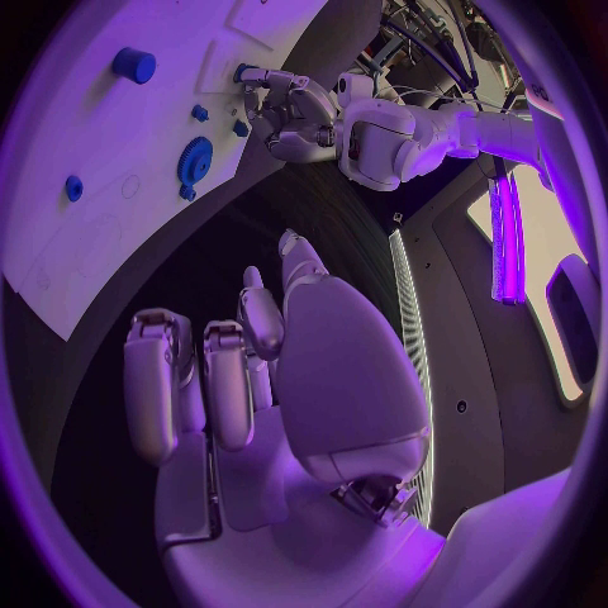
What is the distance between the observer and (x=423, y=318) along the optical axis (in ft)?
5.006

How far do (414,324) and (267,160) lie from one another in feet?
5.945

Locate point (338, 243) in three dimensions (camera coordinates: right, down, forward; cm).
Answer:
(32.6, -39.6, 135.0)

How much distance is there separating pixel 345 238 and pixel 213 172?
4.559 ft

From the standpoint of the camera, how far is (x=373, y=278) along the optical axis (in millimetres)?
1608

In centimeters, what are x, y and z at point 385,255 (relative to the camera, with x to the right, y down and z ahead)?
(127.8, -57.8, 230.0)

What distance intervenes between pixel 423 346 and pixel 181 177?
1874 mm

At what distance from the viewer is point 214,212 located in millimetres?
403

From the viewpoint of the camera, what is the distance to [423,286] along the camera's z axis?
1.707 metres

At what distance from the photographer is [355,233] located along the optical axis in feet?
5.680

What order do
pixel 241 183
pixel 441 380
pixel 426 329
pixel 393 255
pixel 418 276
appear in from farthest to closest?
pixel 393 255 > pixel 418 276 > pixel 426 329 > pixel 441 380 > pixel 241 183

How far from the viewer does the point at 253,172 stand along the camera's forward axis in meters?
0.474

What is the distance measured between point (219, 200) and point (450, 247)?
243.5cm

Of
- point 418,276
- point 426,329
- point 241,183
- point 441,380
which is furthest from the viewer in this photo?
point 418,276

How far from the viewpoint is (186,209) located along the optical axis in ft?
0.903

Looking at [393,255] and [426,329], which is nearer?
[426,329]

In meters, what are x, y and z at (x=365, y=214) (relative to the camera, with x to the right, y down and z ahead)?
(1.015, -1.097, 2.372)

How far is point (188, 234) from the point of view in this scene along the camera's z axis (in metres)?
0.334

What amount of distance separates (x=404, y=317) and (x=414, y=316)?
4.88 inches

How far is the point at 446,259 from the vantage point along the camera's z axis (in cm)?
157.9

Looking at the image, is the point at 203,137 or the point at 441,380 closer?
the point at 203,137

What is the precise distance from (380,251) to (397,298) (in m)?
0.585

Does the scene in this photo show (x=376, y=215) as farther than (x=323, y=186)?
Yes
